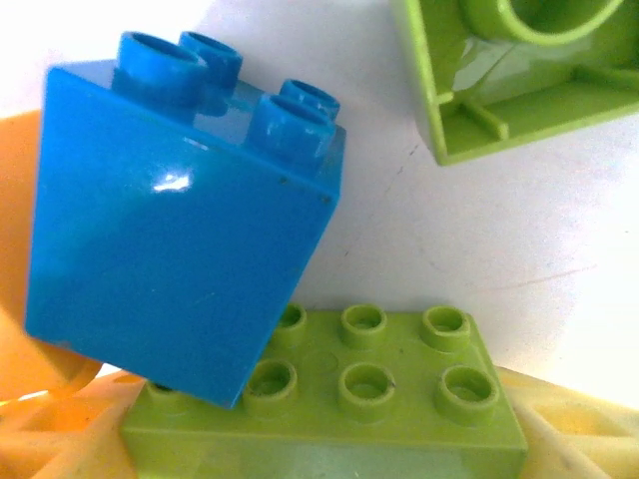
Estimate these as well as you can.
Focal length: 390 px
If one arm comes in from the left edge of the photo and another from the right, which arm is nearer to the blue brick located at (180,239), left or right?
left
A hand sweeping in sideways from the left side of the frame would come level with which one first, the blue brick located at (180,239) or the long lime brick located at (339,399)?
the blue brick
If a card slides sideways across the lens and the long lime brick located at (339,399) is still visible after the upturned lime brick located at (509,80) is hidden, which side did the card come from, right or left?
right
